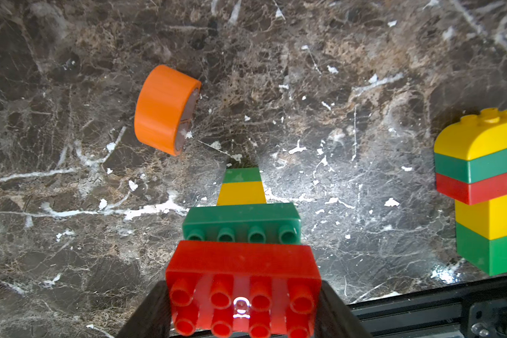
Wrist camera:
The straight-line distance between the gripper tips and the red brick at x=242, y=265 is 1.7 cm.
